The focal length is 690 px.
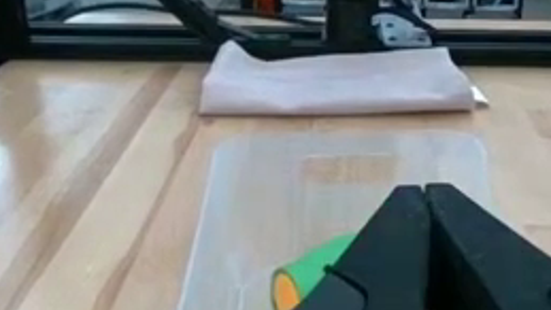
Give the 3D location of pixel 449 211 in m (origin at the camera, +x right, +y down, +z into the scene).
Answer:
(0.023, 0.007, 0.090)

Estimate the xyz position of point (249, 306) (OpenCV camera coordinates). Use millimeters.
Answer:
(-12, 78, 369)

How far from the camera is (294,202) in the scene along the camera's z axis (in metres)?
0.460

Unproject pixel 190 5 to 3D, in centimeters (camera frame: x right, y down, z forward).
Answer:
(-8.3, -15.0, 69.1)

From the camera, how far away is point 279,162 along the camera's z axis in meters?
0.509

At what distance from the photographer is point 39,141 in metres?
0.553

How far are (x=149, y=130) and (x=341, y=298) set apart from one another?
0.507 metres

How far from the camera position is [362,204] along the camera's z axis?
0.454m

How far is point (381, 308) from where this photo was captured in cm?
6.6

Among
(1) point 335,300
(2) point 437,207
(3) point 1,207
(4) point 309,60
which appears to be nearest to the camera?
(1) point 335,300

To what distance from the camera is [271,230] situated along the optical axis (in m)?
0.433

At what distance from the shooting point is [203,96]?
23.30 inches

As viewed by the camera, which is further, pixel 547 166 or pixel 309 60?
pixel 309 60

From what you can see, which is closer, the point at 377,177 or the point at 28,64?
the point at 377,177

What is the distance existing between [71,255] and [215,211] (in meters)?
0.089

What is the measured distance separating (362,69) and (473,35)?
160mm

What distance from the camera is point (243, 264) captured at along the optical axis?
0.403 meters

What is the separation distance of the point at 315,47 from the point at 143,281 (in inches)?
14.09

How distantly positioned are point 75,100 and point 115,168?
139 mm

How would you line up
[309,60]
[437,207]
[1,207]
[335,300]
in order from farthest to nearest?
[309,60] > [1,207] > [437,207] > [335,300]

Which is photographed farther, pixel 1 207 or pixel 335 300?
pixel 1 207

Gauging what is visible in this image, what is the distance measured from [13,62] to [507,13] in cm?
166.3

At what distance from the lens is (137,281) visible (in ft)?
1.291
